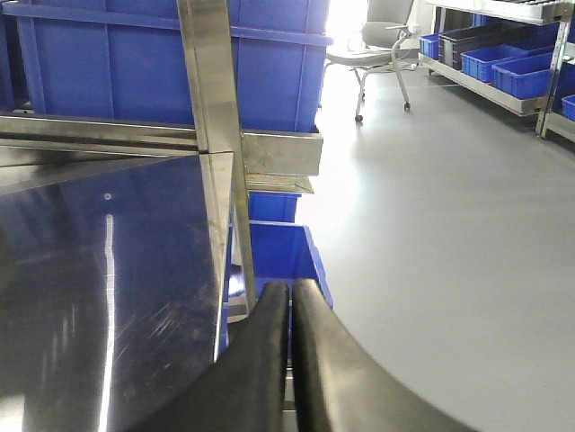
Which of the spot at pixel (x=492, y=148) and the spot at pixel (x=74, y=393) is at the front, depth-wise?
the spot at pixel (x=74, y=393)
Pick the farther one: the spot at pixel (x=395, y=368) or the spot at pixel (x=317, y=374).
the spot at pixel (x=395, y=368)
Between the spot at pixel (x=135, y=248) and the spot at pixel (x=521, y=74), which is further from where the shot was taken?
the spot at pixel (x=521, y=74)
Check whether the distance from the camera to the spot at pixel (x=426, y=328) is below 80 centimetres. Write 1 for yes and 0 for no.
0
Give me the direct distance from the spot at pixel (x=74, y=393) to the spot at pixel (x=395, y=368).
116 centimetres
